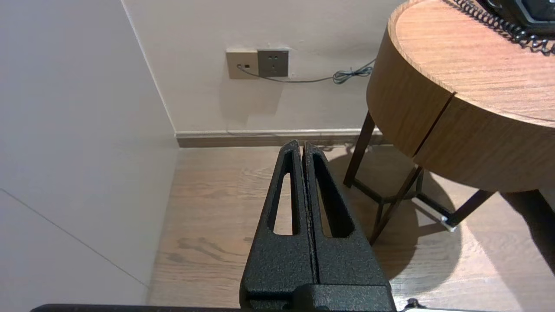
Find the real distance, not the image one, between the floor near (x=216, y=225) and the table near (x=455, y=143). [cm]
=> The distance is about 69.3 cm.
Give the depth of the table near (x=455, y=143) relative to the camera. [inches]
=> Its depth is about 16.9 in.
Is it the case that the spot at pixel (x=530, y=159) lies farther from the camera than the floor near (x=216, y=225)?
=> no
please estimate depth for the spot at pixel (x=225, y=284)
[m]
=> Approximately 0.788 m.
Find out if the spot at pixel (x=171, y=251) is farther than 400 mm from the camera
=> yes
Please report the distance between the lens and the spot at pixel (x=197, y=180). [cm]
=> Depth: 98.1 cm.
